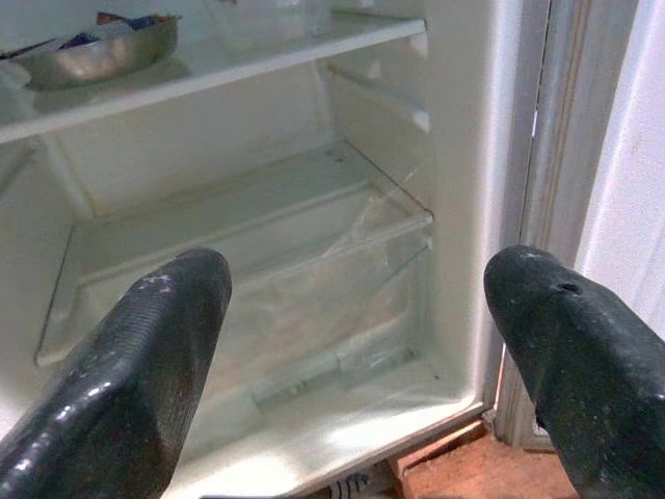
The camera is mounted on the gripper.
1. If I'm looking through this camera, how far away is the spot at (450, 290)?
44.4 centimeters, roughly.
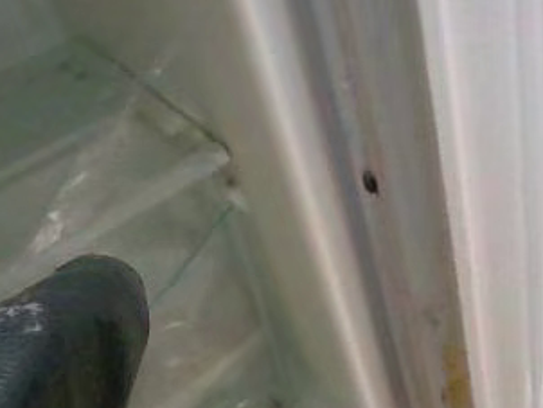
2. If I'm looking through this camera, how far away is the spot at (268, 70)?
29.5 centimeters, roughly.
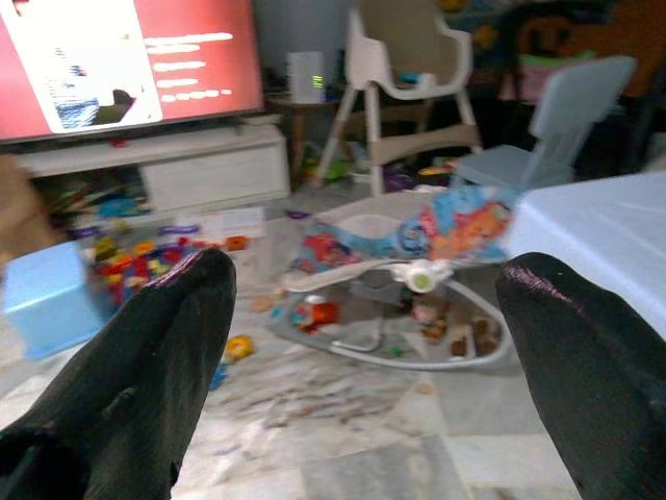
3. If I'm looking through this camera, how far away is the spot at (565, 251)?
28.7 centimeters, roughly.
